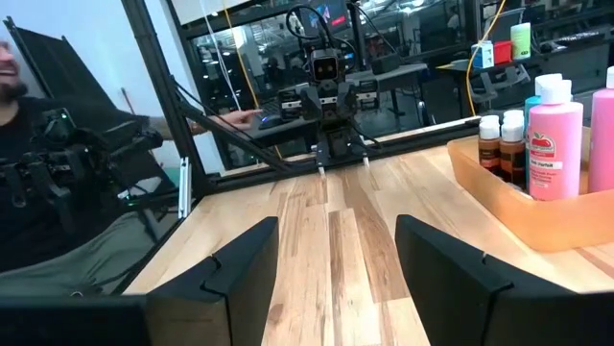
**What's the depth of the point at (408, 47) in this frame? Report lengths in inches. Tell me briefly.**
The point at (408, 47) is at a depth of 137.6in.

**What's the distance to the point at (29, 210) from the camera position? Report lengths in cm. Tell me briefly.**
The distance between the lens and the point at (29, 210) is 63.9cm.

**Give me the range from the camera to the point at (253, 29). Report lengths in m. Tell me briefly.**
The point at (253, 29) lies at roughly 3.464m from the camera.

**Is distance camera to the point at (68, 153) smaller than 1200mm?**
yes

